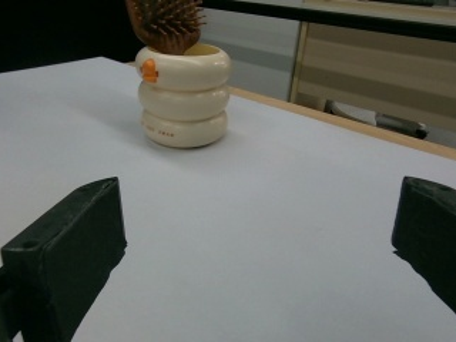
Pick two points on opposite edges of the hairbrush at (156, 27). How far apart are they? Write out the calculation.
Physical span ≈ 7.0 cm
Opposite edges: (133, 27), (198, 27)
Span in the image = 198 - 133 = 65 px
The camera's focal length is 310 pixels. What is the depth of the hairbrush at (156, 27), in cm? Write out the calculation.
Depth = focal length × physical span / span in the image = 310 × 7.0 / 65 = 33.4 cm
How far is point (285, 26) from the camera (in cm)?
143.6
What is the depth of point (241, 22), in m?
1.553
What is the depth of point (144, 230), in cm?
23.5
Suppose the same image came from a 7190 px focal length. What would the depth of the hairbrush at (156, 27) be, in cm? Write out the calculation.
Depth = focal length × physical span / span in the image = 7190 × 7.0 / 65 = 774.3 cm
